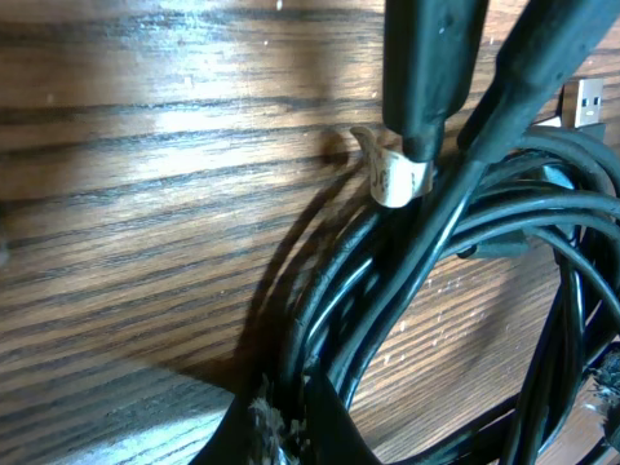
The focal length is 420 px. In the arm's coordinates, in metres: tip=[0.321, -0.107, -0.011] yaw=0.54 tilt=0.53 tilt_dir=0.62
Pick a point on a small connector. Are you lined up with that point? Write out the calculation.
Small connector: pixel (581, 89)
Spot straight below the gripper: (280, 369)
Gap right in the image ≈ 0.098 m
Gap up in the image ≈ 0.059 m
Image right, in the arm's axes = (cos(yaw), sin(yaw)) = (cos(0.54), sin(0.54)) = (0.858, 0.514)
Image up, in the arm's axes = (-sin(yaw), cos(yaw)) = (-0.514, 0.858)
Move = gap right · image right + gap up · image up = 0.098 · (0.858, 0.514) + 0.059 · (-0.514, 0.858) = (0.054, 0.101) m
Goal = tip + move = (0.321, -0.107) + (0.054, 0.101) = (0.375, -0.006) m
Distance to move = √(0.054² + 0.101²) = 0.115 m
Lined up (within 0.02 m)? 0.115 ≥ 0.02, so no
